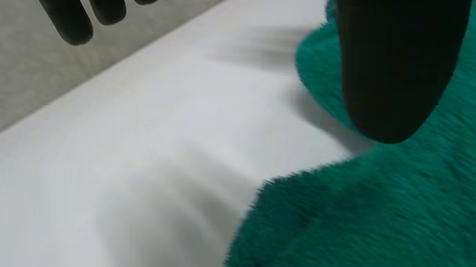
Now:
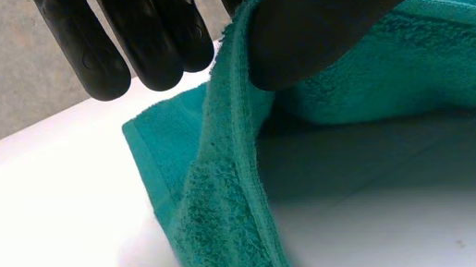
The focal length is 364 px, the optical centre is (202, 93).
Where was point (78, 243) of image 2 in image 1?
out of view
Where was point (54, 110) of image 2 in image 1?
out of view
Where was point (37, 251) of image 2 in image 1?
out of view
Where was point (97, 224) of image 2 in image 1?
out of view
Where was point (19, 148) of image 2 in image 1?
out of view
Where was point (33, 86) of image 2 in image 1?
out of view
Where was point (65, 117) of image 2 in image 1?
out of view
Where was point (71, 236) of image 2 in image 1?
out of view
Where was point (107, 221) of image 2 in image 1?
out of view
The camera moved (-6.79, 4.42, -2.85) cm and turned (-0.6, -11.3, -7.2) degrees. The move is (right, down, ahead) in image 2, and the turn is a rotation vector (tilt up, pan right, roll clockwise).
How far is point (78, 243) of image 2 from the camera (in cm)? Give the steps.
Match in image 1: out of view, so can't triangulate
Depth ≈ 28.8 cm
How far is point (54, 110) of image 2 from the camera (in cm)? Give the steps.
Match in image 1: out of view, so can't triangulate
Depth ≈ 68.0 cm
